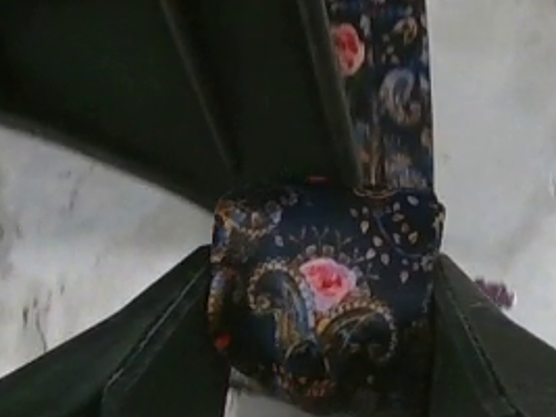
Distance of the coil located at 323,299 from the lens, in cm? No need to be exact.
Depth: 11 cm.
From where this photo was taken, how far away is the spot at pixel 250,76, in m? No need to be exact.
The camera is 0.15 m from the spot at pixel 250,76.
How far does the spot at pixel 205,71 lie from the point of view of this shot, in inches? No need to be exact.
The depth is 6 in.
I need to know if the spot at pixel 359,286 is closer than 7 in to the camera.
yes
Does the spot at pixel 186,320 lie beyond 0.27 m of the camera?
no
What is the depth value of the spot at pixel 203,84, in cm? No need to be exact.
14 cm, roughly.
